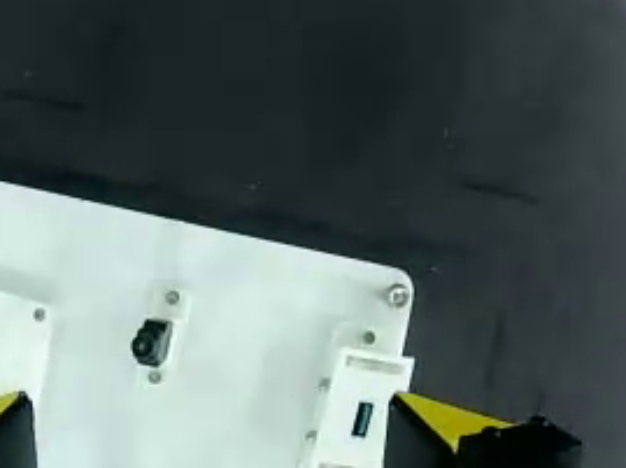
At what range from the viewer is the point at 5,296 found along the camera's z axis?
165mm

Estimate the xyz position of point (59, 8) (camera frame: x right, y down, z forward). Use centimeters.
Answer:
(-11.9, -11.2, 19.9)

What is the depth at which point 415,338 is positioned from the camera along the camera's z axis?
8.07 inches

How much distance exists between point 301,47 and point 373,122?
4.7 cm

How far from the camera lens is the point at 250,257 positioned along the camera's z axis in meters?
0.190

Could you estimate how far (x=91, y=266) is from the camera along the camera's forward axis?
179 mm

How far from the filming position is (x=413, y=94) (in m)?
0.221

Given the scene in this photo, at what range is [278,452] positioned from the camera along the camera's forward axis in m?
0.181

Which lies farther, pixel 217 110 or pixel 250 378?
pixel 217 110

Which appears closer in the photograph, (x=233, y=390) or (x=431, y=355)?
(x=233, y=390)

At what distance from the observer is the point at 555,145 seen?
0.759 ft

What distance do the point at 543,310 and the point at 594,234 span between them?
0.173 ft

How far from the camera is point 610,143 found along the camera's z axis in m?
0.239

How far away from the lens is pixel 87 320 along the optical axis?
0.577ft

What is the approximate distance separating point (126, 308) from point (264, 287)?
2.13 inches

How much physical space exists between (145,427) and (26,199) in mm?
105

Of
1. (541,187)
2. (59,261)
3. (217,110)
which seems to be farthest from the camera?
(541,187)

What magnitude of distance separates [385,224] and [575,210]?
107 mm

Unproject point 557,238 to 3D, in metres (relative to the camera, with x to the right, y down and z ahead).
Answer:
(0.122, 0.002, 0.224)

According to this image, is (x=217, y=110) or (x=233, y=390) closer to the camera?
(x=233, y=390)

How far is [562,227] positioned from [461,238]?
0.197ft

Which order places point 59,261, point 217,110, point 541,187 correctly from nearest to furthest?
point 59,261
point 217,110
point 541,187

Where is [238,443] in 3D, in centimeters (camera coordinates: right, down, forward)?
(-2.7, 8.2, 17.9)
